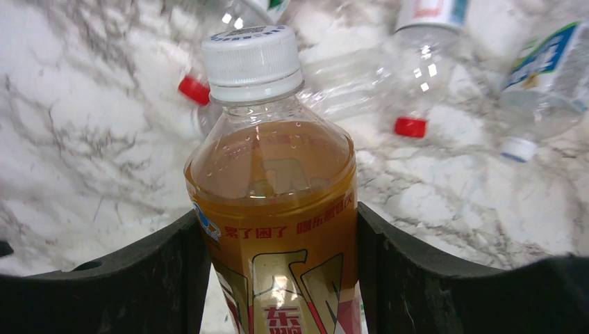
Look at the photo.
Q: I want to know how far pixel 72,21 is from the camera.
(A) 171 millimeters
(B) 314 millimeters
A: (B) 314 millimeters
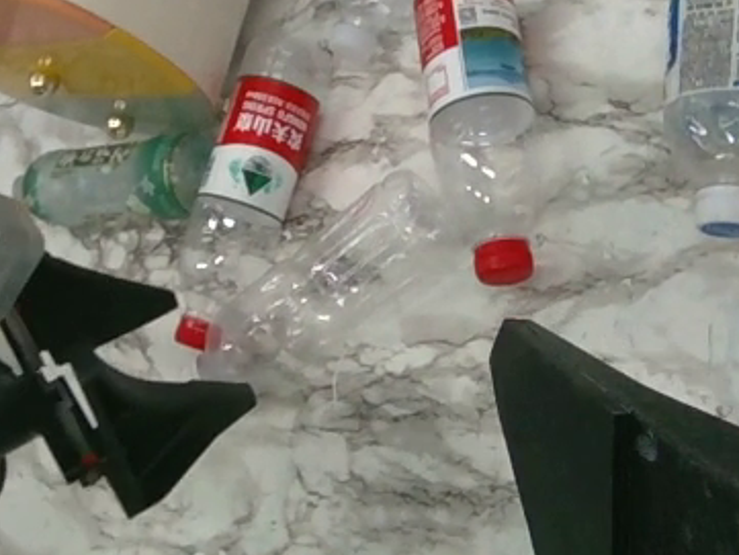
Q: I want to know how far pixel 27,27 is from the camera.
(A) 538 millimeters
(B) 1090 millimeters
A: (A) 538 millimeters
